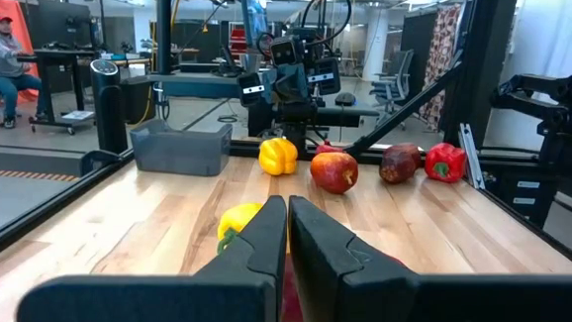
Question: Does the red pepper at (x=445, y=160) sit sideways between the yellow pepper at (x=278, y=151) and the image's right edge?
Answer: yes

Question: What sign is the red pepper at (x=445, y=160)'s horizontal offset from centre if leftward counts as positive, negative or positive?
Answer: negative

